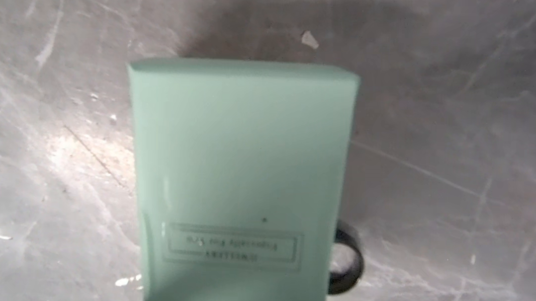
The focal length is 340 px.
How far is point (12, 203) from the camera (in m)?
0.133
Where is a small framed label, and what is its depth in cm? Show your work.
Pixel: (263, 250)
Endpoints: (168, 242), (300, 252)
Size in the image = √((300 - 168)² + (252 - 242)²) = 132 px
Physical size ≈ 3.3 cm
Distance = focal length × physical size / size in the image = 340 × 3.3 / 132 = 8.5 cm
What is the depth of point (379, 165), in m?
0.118
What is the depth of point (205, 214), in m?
0.081
